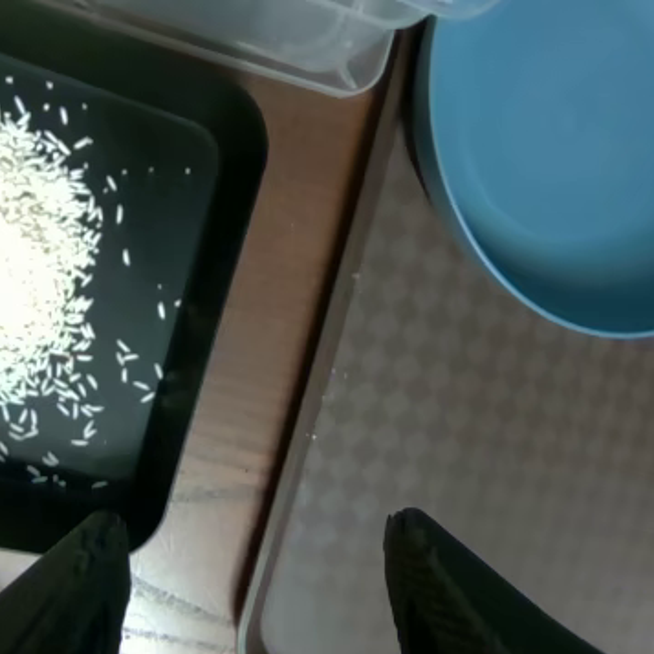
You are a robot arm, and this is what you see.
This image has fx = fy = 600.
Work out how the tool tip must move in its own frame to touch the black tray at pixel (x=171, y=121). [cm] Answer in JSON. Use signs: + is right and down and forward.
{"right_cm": -3, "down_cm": -4, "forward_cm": 19}
